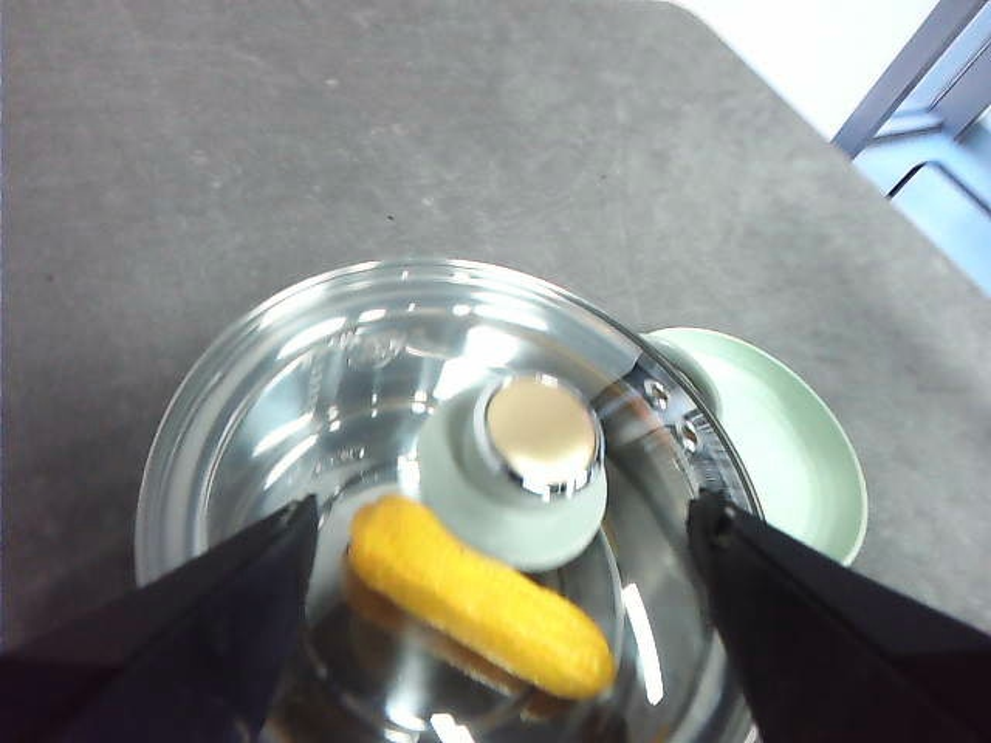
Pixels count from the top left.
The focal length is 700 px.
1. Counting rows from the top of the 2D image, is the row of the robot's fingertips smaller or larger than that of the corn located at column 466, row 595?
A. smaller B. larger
A.
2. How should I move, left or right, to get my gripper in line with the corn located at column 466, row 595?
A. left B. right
A.
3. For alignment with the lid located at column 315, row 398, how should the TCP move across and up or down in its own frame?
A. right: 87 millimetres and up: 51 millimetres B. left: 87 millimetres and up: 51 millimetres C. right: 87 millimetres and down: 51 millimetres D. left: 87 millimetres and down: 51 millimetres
D.
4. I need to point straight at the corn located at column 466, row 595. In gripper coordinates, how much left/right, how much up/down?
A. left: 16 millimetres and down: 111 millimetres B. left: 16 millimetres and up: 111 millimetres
A.
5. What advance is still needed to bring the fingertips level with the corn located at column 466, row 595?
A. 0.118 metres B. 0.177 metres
A.
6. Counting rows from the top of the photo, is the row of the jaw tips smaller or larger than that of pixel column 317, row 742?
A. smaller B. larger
A.
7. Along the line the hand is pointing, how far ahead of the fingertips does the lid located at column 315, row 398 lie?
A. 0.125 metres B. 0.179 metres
B.
